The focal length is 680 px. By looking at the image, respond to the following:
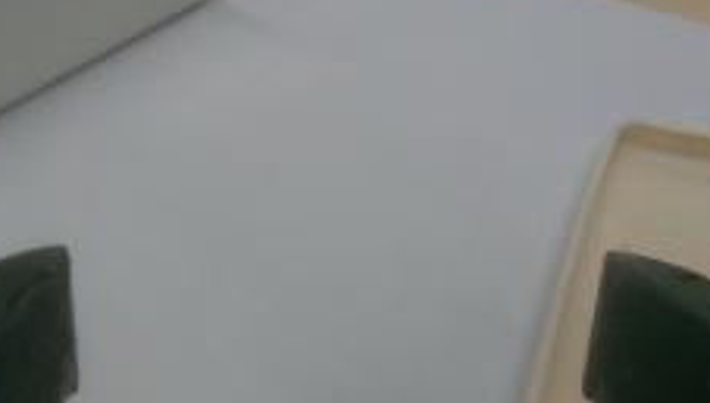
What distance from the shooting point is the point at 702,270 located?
25.0 cm

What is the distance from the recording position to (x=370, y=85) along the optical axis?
0.35 metres

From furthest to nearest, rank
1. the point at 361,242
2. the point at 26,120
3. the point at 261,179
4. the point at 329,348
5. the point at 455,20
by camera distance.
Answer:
the point at 455,20, the point at 26,120, the point at 261,179, the point at 361,242, the point at 329,348

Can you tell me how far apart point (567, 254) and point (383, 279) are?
0.07 m

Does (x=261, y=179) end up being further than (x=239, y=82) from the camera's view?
No

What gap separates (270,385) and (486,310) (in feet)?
0.26

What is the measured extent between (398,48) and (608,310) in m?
0.29

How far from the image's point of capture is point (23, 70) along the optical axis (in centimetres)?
34.2

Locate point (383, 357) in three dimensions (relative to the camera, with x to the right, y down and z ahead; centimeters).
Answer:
(0.9, 5.3, 23.2)

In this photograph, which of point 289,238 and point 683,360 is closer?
point 683,360

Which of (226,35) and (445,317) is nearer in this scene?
(445,317)

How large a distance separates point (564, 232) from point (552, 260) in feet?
0.05

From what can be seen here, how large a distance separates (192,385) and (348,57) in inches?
8.03

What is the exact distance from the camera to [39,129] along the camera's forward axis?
0.34m

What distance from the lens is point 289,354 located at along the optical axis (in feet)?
0.77

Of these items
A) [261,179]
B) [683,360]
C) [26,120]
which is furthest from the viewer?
[26,120]

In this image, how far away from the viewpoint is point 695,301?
0.281 ft

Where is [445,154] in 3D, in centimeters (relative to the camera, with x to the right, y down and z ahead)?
(3.8, -2.0, 30.5)

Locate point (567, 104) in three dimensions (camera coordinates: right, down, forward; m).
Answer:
(0.095, -0.043, 0.325)

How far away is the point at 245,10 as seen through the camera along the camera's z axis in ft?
1.34

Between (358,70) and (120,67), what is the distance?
133mm

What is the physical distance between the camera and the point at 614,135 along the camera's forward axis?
29.6 cm

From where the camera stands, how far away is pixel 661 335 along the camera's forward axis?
8.7 centimetres
